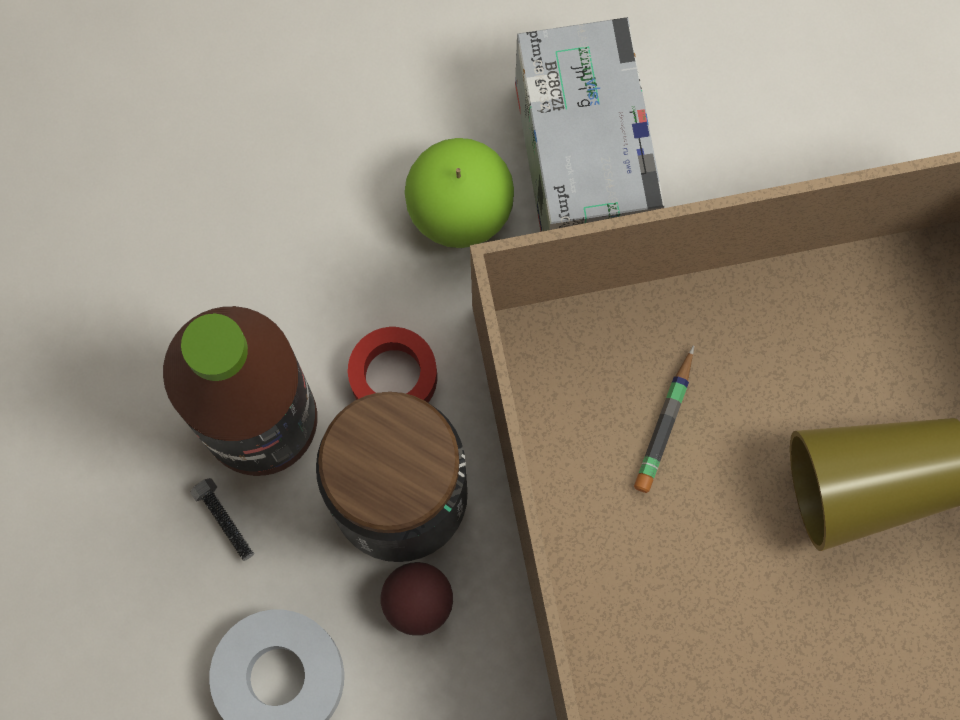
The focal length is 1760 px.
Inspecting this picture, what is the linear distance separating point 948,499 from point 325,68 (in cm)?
44.0

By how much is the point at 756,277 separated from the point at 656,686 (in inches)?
9.54

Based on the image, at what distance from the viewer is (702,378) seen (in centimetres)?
100.8

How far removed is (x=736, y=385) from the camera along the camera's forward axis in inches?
39.65

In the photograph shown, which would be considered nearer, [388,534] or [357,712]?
[388,534]

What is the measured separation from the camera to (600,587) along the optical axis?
980 mm

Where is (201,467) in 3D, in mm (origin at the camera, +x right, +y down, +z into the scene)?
(-158, 61, 1001)

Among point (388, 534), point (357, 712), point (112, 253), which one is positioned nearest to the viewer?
point (388, 534)

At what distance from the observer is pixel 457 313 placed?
1.021 m

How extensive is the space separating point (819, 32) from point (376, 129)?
0.273 meters

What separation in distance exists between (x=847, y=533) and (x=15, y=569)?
460 mm

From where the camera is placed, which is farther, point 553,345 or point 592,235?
point 553,345

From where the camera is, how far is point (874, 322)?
101.5 cm

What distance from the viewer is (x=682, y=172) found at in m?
1.041

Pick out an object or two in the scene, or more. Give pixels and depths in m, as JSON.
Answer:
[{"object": "pencil", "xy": [664, 426], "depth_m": 0.993}, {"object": "box", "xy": [585, 124], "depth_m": 0.967}]

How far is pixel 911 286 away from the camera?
3.347 ft

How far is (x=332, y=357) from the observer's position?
101.5 centimetres

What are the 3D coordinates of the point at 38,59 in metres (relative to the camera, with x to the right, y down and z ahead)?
(-0.266, -0.181, 1.060)
